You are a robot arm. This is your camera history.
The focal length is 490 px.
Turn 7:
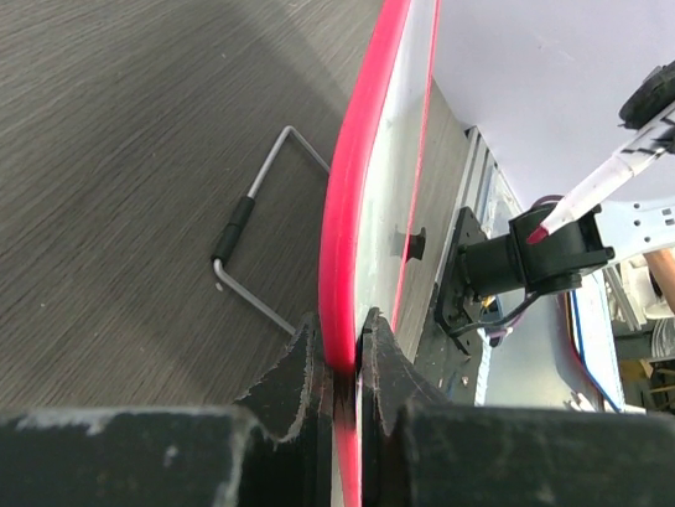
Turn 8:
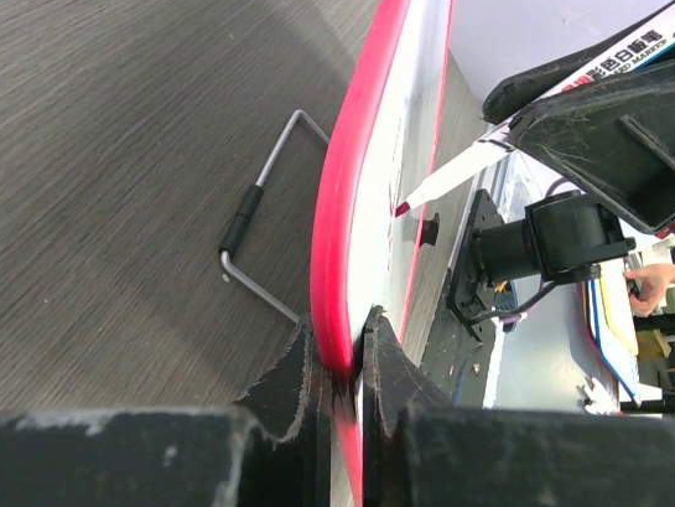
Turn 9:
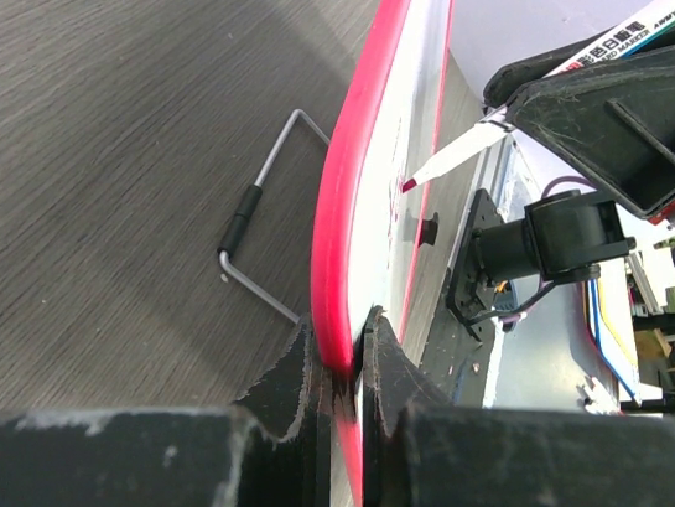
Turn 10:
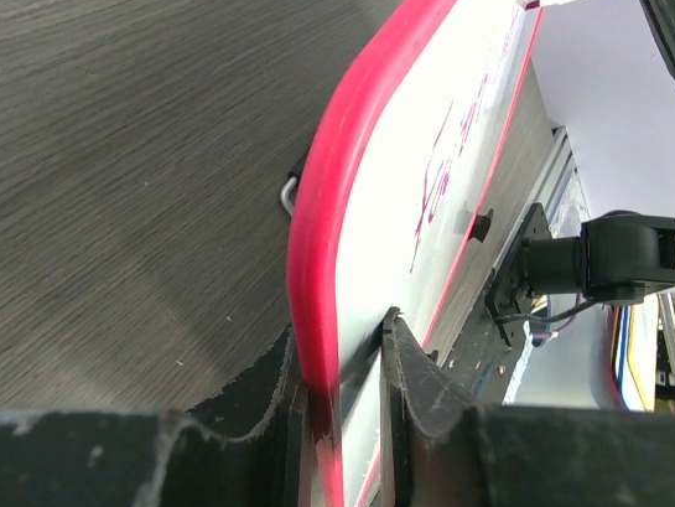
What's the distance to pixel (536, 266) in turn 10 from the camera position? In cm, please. The camera's distance to pixel (536, 266) in turn 10 comes out to 52.1 centimeters.
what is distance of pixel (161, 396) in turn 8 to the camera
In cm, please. In camera coordinates, pixel (161, 396) in turn 8 has a depth of 23.8 centimeters.
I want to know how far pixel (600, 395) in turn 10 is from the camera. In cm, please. Pixel (600, 395) in turn 10 lies at roughly 77.2 centimeters from the camera.
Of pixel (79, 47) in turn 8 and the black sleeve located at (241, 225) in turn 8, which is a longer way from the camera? Ranking pixel (79, 47) in turn 8 and the black sleeve located at (241, 225) in turn 8 by depth, the farther comes out as the black sleeve located at (241, 225) in turn 8.
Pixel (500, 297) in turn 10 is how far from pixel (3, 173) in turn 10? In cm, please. Measured in 3D, the distance from pixel (3, 173) in turn 10 to pixel (500, 297) in turn 10 is 43.2 centimeters.
